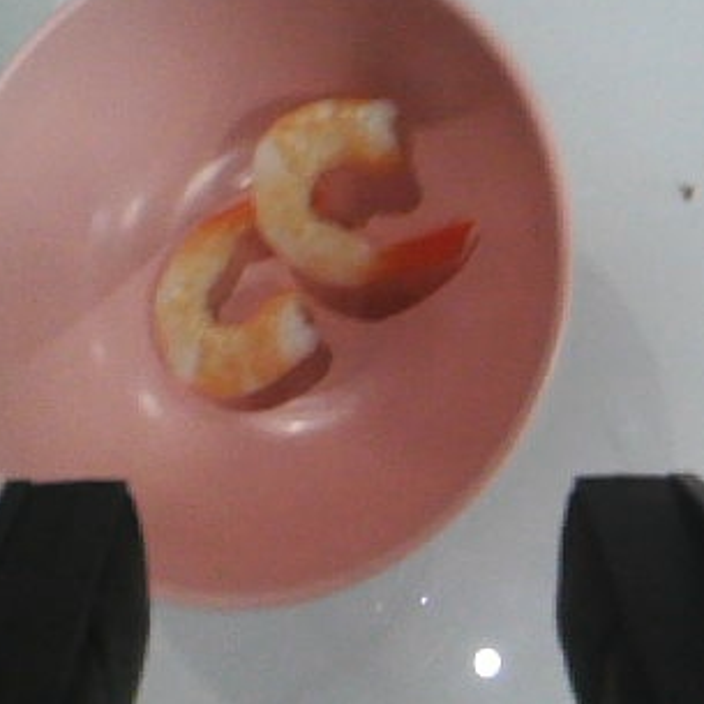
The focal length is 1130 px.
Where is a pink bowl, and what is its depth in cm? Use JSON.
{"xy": [118, 128], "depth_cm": 26.4}
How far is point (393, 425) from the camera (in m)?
0.260
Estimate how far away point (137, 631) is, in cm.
10.9
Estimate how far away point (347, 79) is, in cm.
26.5
